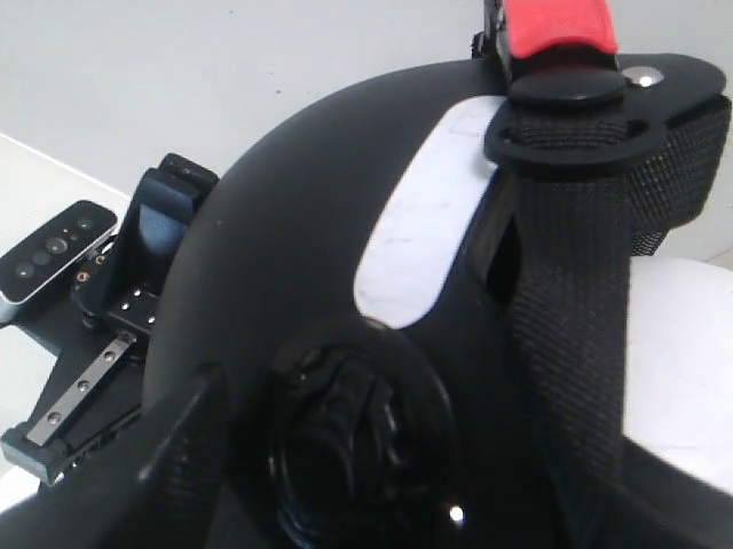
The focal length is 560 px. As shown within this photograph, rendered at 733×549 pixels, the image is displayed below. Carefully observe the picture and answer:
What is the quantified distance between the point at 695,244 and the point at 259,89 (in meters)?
0.51

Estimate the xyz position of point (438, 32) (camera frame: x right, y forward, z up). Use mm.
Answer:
(68, 525, 201)

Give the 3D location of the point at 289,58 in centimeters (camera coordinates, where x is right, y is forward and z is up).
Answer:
(-7.8, 58.7, 19.8)

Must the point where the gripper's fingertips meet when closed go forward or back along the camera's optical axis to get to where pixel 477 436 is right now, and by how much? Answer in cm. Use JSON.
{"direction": "back", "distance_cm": 4.6}

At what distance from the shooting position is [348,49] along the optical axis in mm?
563

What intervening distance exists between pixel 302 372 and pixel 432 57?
0.51 metres

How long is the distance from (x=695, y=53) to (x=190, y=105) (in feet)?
1.69

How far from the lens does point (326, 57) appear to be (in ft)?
1.89

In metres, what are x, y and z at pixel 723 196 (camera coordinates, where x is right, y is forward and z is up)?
(0.361, 0.574, 0.054)

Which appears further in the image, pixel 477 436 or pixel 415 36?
pixel 415 36

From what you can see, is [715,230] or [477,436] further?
[715,230]

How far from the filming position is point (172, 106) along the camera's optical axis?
0.67 meters

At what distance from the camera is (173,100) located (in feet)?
2.18

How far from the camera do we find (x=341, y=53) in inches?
22.34

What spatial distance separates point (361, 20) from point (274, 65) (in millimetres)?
112

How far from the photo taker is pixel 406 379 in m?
0.08

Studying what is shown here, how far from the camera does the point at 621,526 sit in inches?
2.25

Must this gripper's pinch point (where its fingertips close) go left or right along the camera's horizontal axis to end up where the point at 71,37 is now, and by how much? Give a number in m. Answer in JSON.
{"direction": "left", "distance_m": 0.330}

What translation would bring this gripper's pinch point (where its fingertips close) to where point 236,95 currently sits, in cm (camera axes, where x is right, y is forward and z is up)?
(-14.3, 51.4, 20.5)

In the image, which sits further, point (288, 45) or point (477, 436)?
point (288, 45)

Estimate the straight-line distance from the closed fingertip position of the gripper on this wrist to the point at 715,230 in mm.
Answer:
613

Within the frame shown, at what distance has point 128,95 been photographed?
682mm

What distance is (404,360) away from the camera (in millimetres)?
80

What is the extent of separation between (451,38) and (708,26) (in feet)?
0.68
